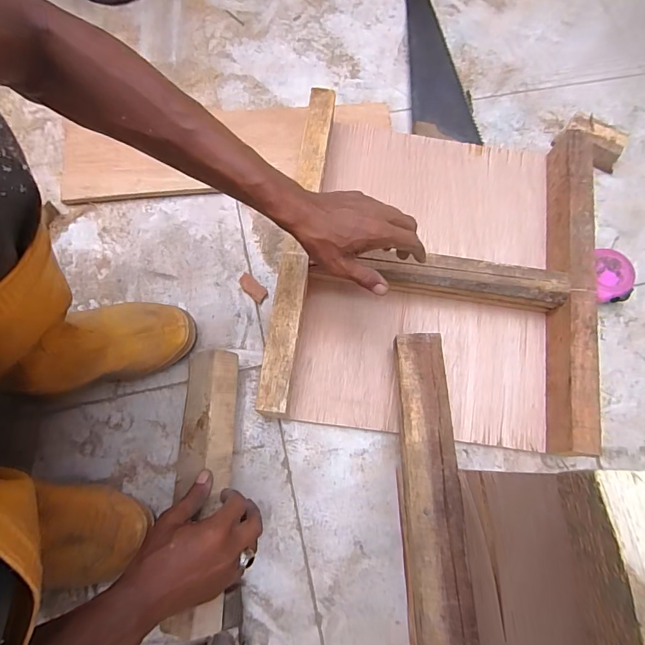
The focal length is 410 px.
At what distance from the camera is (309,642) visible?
0.466 m

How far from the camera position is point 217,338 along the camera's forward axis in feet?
1.895

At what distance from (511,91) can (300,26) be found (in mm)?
414

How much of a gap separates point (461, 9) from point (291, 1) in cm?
33.9

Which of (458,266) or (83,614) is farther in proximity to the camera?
(458,266)

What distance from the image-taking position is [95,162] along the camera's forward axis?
0.650 metres

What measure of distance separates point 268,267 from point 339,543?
1.260ft

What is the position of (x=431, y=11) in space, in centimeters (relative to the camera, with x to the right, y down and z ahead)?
(21.5, -61.7, 81.8)

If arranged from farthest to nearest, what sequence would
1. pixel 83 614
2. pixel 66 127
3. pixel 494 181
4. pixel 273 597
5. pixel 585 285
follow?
pixel 66 127, pixel 494 181, pixel 585 285, pixel 273 597, pixel 83 614

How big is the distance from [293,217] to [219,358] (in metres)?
0.217

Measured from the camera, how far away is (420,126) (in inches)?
27.00

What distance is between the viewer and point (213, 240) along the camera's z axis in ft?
2.068

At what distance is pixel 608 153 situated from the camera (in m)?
0.677

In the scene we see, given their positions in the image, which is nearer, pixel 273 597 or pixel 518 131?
pixel 273 597

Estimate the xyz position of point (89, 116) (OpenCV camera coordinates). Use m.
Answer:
(-0.183, -0.161, 0.323)

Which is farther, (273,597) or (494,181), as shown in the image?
(494,181)

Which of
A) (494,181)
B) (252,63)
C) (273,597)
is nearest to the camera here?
(273,597)

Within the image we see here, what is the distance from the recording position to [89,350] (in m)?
0.492

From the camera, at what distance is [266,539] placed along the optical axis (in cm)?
49.9

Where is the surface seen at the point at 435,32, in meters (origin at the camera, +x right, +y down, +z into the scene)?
(0.220, -0.564, 0.801)

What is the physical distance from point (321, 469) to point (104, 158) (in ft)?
1.902

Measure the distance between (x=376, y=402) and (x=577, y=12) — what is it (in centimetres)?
90.0

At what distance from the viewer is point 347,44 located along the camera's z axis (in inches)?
30.47
